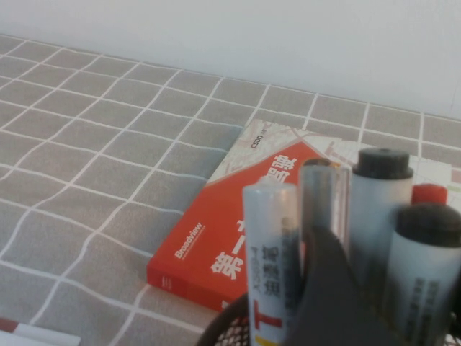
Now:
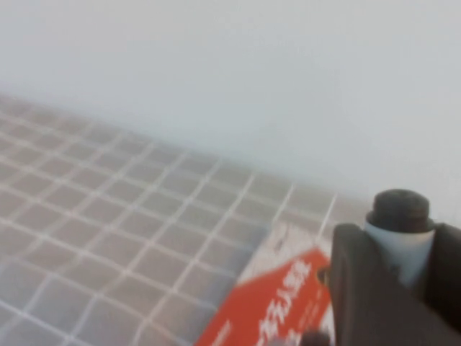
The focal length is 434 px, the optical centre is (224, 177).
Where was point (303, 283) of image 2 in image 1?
[288, 177]
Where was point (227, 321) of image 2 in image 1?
[198, 224]
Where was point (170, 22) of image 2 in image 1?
out of view
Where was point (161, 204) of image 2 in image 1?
[112, 115]
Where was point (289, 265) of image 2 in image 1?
[270, 159]
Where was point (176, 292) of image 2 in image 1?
[132, 201]
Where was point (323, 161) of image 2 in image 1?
[302, 54]
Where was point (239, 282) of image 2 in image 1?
[210, 181]
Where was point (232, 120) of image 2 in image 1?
[191, 13]
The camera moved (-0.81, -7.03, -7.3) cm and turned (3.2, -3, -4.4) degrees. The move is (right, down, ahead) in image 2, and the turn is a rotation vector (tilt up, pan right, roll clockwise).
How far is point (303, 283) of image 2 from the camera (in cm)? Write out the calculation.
In image 1: (288, 177)
Lens distortion: small
Without the rotation = (288, 177) rotated by (-3.2, 3, 4.4) degrees = (310, 207)
Disparity in y = 207 - 283 = -76 px
Pixels from centre = 207 - 177 = 30 px
Depth = (focal length · move down - pixels from centre · move ahead) / disparity = (434 · (-7.03) - 30 · (-7.3)) / (-76) = (-3051.02 - (-219)) / (-76) = -2832.02 / (-76) = 37.3 cm
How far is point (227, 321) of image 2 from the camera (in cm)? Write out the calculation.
In image 1: (198, 224)
Lens distortion: small
Without the rotation = (198, 224) rotated by (-3.2, 3, 4.4) degrees = (216, 247)
Disparity in y = 247 - 321 = -74 px
Pixels from centre = 247 - 177 = 70 px
Depth = (focal length · move down - pixels from centre · move ahead) / disparity = (434 · (-7.03) - 70 · (-7.3)) / (-74) = (-3051.02 - (-511)) / (-74) = -2540.02 / (-74) = 34.3 cm
